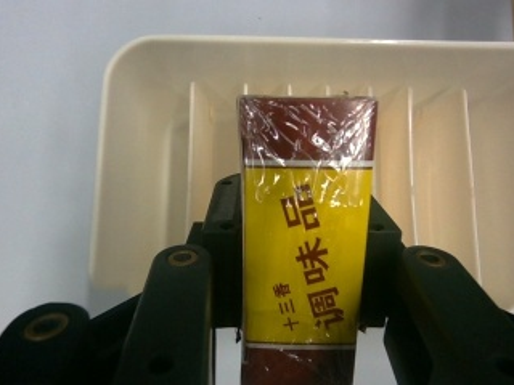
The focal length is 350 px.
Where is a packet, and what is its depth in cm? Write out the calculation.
Position in the image: (307, 135)
Edge pixels: (244, 240), (365, 240)
Span in pixels = 365 − 244 = 121 px
Real span ≈ 2.6 cm
Distance = focal length × real span / span in pixels = 350 × 2.6 / 121 = 7.5 cm
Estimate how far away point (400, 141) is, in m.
0.234
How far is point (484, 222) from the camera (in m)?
0.225
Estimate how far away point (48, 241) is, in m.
0.252
